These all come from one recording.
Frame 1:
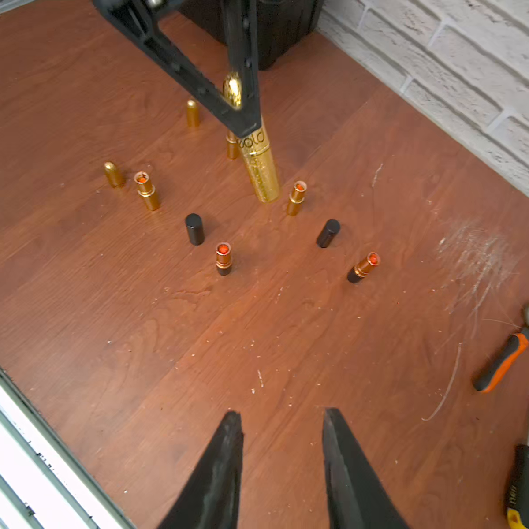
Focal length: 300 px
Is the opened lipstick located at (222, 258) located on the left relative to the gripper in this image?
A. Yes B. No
A.
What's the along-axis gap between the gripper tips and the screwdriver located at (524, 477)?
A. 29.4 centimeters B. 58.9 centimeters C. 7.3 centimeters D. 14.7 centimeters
D.
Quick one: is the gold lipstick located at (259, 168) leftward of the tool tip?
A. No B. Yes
B.
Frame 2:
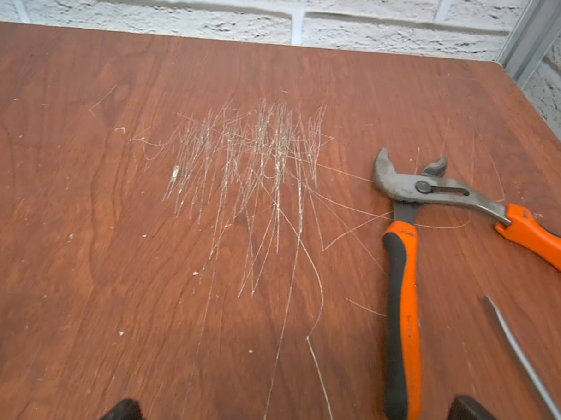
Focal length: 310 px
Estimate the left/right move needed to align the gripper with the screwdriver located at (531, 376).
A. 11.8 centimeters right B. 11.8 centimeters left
A.
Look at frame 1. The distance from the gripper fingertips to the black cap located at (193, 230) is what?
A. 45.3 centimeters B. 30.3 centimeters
B.
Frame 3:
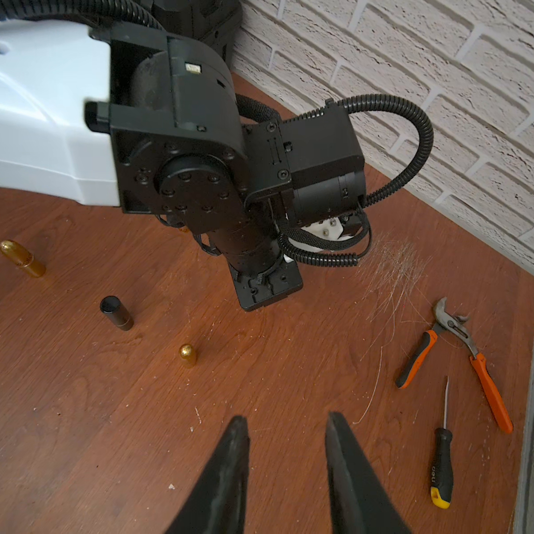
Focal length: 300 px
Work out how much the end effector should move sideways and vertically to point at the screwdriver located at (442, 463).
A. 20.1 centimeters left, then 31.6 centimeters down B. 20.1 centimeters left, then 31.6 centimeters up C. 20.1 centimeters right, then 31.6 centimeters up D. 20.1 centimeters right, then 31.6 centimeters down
D.
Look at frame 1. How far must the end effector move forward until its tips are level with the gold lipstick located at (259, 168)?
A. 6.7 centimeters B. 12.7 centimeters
B.
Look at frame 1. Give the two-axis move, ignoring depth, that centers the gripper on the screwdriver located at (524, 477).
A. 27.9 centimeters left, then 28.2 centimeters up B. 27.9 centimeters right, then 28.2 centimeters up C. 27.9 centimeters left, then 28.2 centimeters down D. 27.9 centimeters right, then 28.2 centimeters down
D.
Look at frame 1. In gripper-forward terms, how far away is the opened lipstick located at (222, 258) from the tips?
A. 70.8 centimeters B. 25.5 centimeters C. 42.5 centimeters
B.
